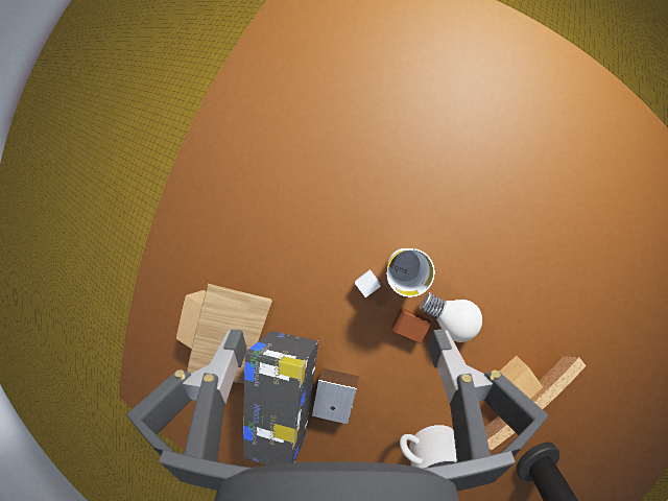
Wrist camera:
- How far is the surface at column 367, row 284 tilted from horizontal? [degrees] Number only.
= 0
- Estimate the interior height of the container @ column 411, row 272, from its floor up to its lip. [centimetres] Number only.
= 8.3
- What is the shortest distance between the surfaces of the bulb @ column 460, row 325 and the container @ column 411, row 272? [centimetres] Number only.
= 2.1
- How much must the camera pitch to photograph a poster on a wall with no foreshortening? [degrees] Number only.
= 81
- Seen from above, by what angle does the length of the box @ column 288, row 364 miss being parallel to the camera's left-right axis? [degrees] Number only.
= 82
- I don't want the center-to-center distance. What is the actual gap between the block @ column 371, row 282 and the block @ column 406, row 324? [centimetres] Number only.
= 4.3
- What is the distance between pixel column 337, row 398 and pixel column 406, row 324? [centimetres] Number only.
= 14.0
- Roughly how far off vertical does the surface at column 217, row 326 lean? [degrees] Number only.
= 53
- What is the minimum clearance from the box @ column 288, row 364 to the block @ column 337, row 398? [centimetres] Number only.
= 1.1
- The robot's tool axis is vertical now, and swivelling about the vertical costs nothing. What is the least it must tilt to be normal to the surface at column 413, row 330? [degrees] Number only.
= 0
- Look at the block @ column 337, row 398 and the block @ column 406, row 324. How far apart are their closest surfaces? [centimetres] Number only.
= 9.0
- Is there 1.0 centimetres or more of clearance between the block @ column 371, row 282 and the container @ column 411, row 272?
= Yes.
